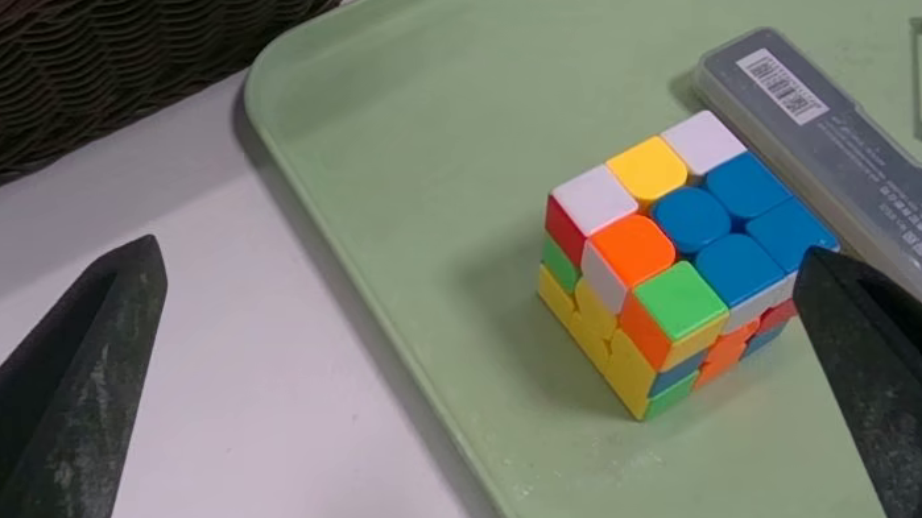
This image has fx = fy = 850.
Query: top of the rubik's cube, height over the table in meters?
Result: It reaches 0.058 metres.
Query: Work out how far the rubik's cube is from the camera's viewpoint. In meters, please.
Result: 0.219 metres or so.
